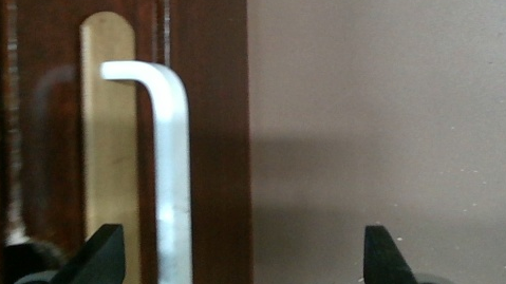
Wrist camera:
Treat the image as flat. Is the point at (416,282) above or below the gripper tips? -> Below
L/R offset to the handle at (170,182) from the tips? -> 2.6 cm to the left
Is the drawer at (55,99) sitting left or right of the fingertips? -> Left
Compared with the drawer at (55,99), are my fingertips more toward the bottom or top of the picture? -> Bottom
